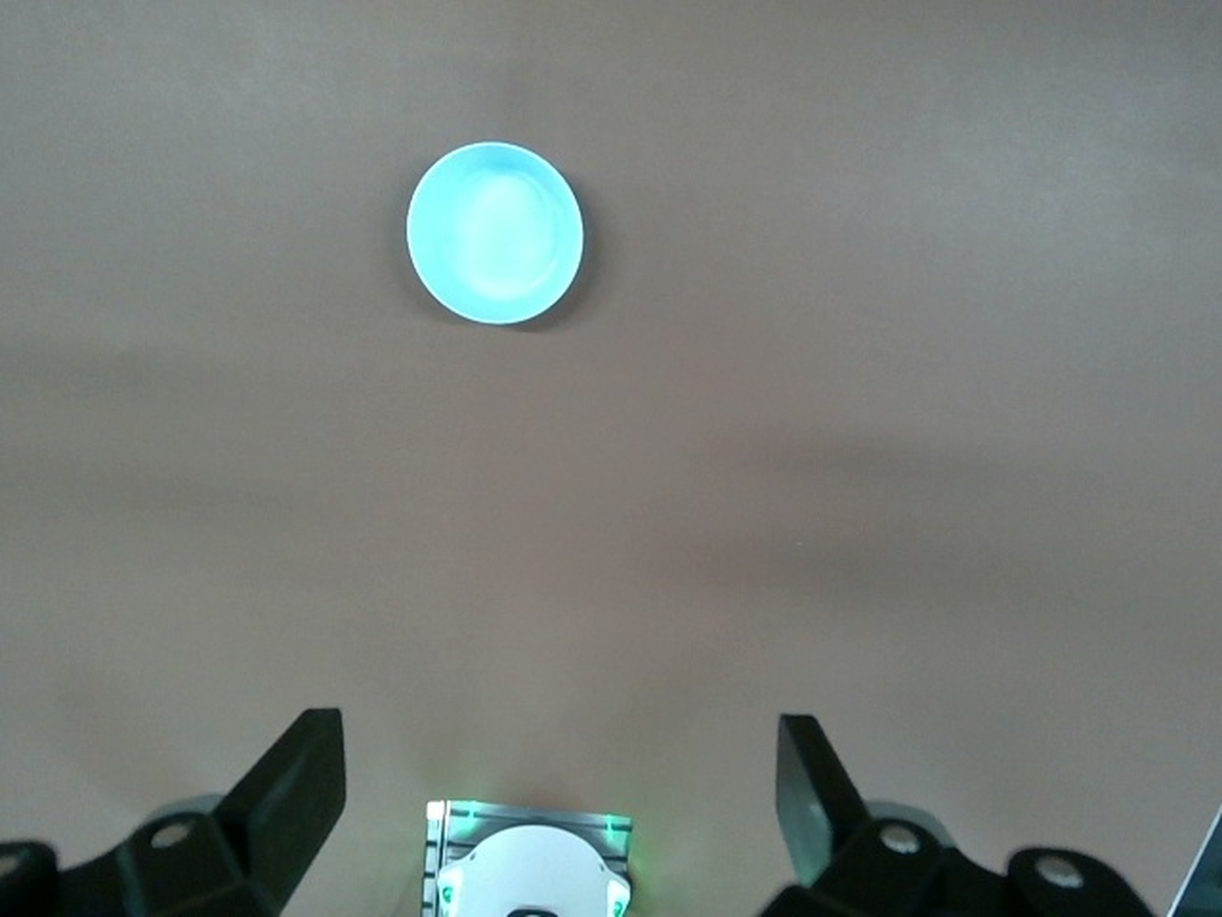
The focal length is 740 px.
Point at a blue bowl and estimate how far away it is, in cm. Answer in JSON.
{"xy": [493, 218], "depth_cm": 53.7}
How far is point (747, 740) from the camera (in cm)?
65.9
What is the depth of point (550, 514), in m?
0.60
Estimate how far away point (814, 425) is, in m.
0.58
